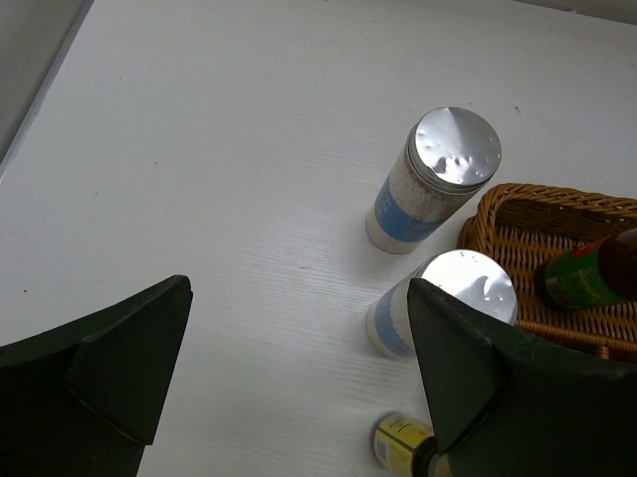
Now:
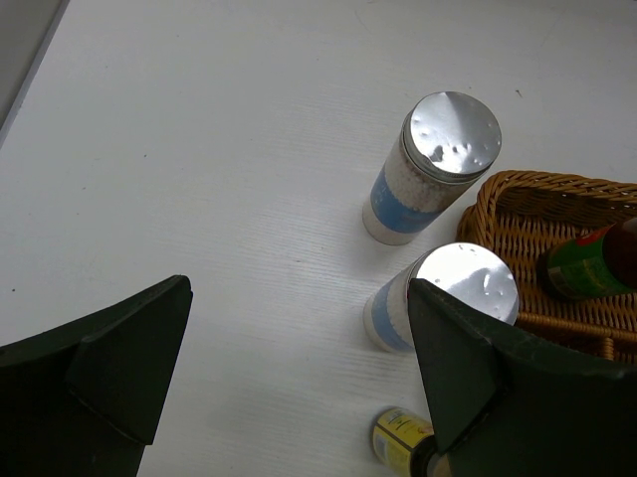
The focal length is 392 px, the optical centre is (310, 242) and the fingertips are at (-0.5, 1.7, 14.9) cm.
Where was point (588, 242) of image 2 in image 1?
[584, 254]
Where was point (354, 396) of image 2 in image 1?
[356, 400]
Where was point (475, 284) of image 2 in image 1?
[476, 290]
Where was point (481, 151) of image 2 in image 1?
[482, 164]
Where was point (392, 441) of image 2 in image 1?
[393, 443]
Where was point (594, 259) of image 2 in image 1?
[590, 270]
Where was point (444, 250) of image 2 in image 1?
[446, 257]
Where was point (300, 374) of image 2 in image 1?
[302, 378]
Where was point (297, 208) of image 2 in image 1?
[302, 216]
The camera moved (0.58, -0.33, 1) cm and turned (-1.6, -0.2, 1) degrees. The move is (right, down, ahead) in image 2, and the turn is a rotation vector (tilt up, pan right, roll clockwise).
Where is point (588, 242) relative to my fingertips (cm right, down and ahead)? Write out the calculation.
Match in image 1: (584, 254)
Lens distortion: small
Corrected for the turn = (584, 254) rotated by (1.6, 0.2, -1) degrees = (586, 238)
Disparity in y = 238 - 242 = -4 px, too small to triangulate
Depth by eye: about 29.7 cm
Right of the camera: about 21.3 cm
Down from the camera: about 0.1 cm
Offset = (right, down, depth) - fingertips = (21.3, 0.1, 29.7) - (-0.5, 1.7, 14.9) = (21.8, -1.6, 14.8) cm
Would the fingertips close on that exact spot? no
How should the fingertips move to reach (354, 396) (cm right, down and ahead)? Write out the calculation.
Match in image 1: (356, 400)
Lens distortion: small
Corrected for the turn = (356, 400) rotated by (1.6, 0.2, -1) degrees = (360, 387)
Disparity in y = 387 - 396 = -9 px, too small to triangulate
Depth by eye: about 32.5 cm
Right of the camera = (x - centre x) * depth / focal length = (354 - 310) * 32.5 / 392 = 3.6 cm
Down from the camera = (y - centre y) * depth / focal length = (396 - 242) * 32.5 / 392 = 12.8 cm
Offset = (right, down, depth) - fingertips = (3.6, 12.8, 32.5) - (-0.5, 1.7, 14.9) = (4.1, 11.1, 17.6) cm
Would the fingertips close on that exact spot? no
